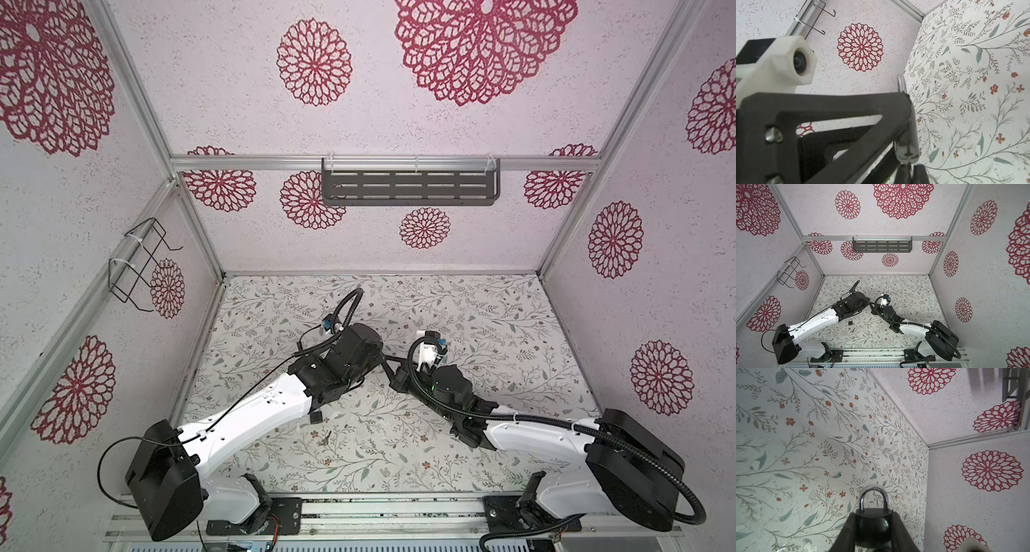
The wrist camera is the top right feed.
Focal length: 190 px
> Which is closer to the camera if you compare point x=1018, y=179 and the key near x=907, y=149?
The key near x=907, y=149.
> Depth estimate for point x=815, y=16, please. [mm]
Approx. 635 millimetres.
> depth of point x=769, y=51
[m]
Approx. 0.154 metres.
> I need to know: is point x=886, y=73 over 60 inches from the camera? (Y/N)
N.
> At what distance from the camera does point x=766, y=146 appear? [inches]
Approx. 3.6 inches.
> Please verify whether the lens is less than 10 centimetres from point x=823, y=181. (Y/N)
Y.
